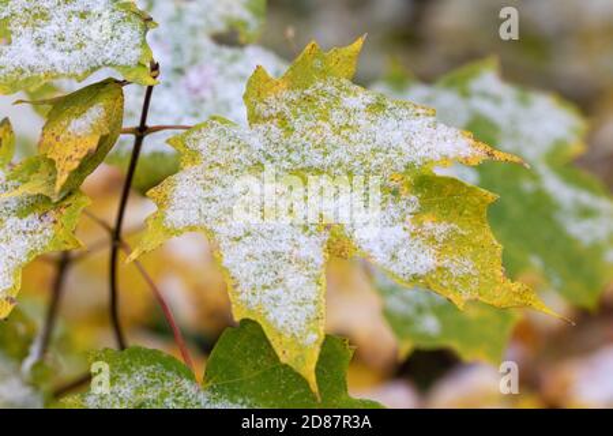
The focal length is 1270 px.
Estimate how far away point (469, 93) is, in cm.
44.9
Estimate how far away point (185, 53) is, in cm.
36.8
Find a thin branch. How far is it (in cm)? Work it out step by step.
Pixel: (123, 214)
Endpoints: (117, 345), (153, 64)
Size in pixels = √((153 - 117)² + (345 - 64)²) = 283 px
Actual size ≈ 8.0 cm
Distance from the camera = focal length × actual size / size in pixels = 1270 × 8.0 / 283 = 35.9 cm
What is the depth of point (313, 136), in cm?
29.2
